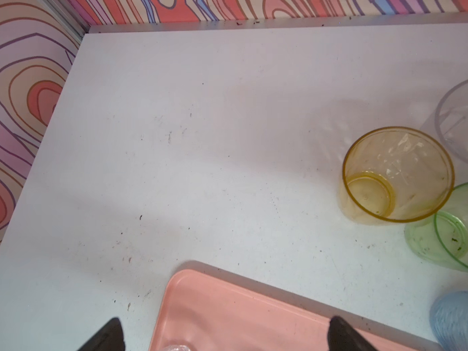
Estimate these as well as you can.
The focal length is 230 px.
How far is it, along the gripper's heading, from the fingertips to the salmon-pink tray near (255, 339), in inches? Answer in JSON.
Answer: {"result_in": 4.7}
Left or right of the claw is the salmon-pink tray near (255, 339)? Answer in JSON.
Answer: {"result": "right"}
